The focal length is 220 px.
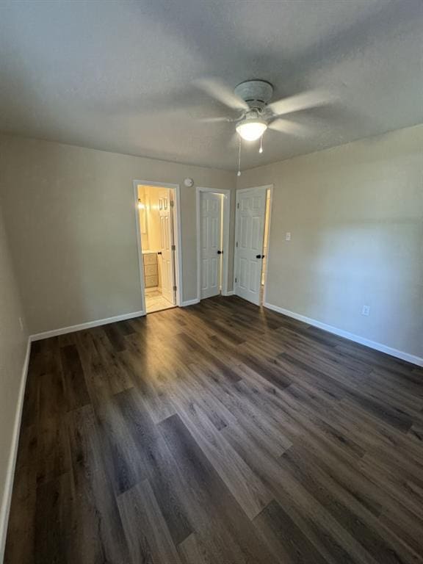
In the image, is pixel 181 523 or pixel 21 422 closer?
pixel 181 523

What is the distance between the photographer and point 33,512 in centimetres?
121

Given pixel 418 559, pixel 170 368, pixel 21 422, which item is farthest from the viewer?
pixel 170 368

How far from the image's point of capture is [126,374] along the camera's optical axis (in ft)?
7.64

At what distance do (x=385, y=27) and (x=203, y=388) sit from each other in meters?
2.71

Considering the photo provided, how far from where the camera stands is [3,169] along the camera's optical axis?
2.49 metres

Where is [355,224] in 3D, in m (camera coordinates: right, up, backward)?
(1.83, 0.74, -2.84)

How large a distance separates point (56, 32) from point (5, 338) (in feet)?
6.55

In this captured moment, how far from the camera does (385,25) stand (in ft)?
3.64

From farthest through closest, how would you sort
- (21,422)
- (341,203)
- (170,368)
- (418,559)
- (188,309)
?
(188,309), (341,203), (170,368), (21,422), (418,559)

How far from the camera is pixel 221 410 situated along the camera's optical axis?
189 cm

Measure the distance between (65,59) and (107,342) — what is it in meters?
2.72

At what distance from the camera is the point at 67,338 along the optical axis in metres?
3.02

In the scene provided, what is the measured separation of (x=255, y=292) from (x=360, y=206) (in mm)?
2203

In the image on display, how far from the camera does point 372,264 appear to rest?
9.00ft

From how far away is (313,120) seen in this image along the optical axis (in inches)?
83.9

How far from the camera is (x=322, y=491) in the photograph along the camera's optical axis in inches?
52.3

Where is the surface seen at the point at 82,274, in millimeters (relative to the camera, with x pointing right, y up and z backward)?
(-1839, 110, -3172)

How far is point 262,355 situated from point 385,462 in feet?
4.49

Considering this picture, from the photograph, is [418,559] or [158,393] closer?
[418,559]

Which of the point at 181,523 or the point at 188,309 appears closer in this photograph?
the point at 181,523

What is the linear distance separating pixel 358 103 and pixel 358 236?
1.48m

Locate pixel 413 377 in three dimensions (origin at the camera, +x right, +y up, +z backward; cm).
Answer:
(211, -100, -232)
